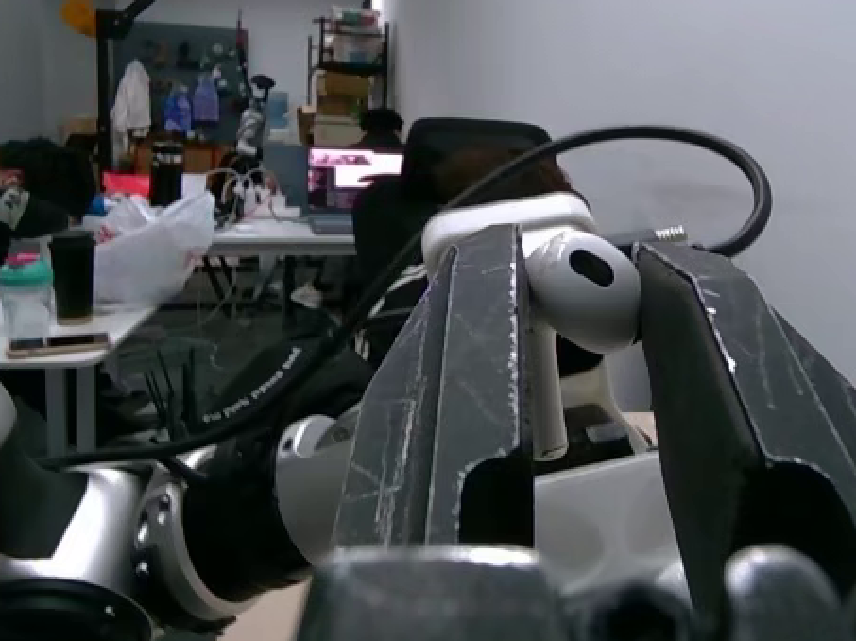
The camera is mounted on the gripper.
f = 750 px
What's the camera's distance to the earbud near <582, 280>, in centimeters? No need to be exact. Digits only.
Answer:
10
